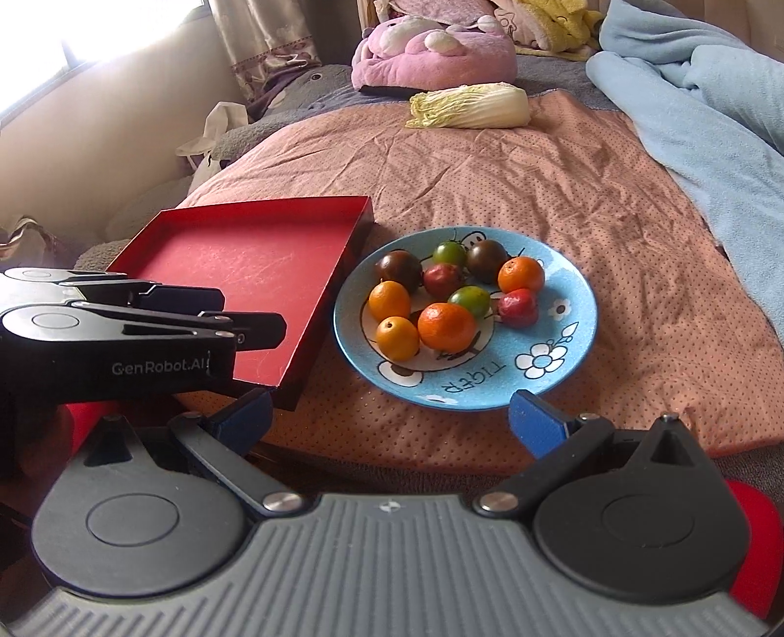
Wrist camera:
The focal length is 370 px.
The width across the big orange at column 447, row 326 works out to 4.1 cm.
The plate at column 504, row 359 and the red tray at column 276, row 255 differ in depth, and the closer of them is the plate.
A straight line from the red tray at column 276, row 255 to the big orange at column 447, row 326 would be 22.4 cm long.
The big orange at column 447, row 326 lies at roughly 24.7 cm from the camera.
